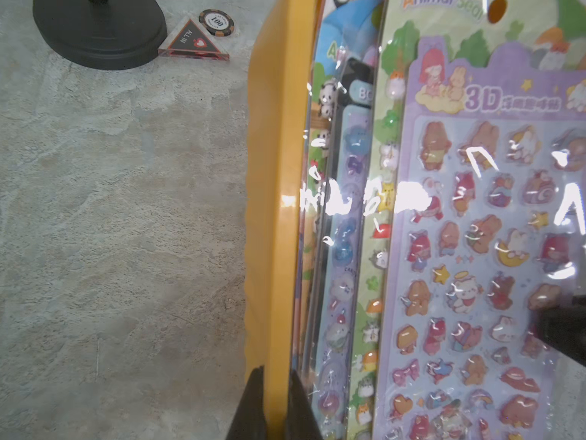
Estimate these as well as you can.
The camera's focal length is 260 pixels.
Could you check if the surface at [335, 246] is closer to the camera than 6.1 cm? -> no
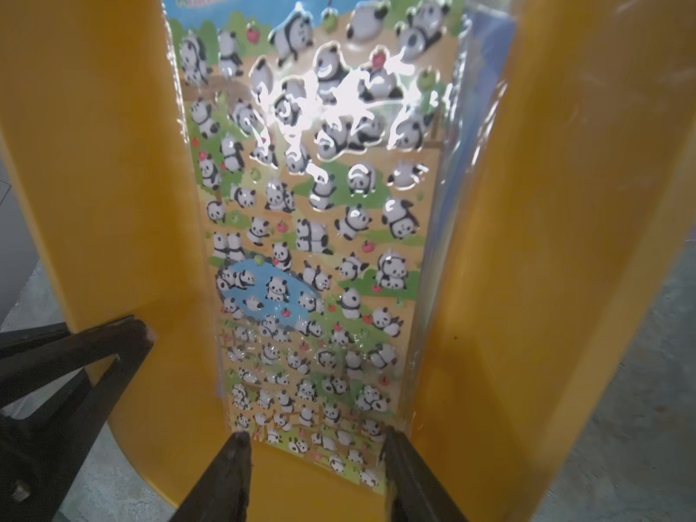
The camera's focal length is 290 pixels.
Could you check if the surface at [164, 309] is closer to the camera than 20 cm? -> yes
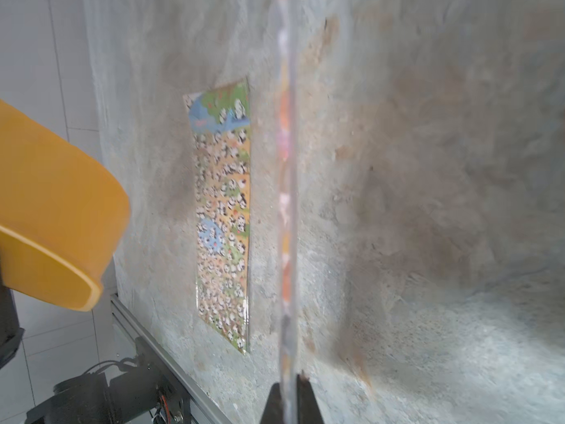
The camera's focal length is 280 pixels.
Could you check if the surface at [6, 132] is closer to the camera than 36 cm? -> yes
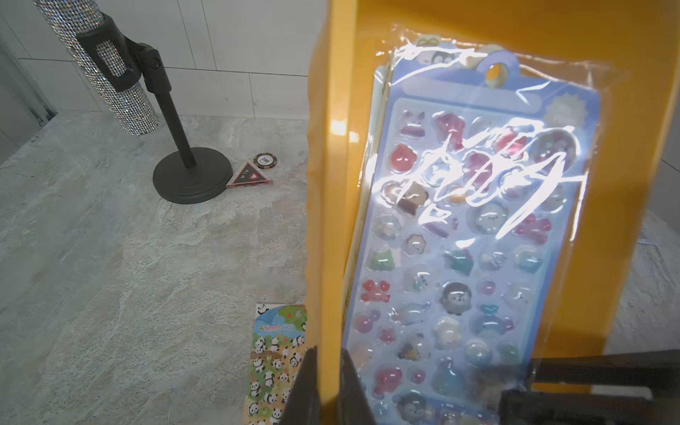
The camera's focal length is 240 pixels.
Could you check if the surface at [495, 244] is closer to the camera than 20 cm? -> yes
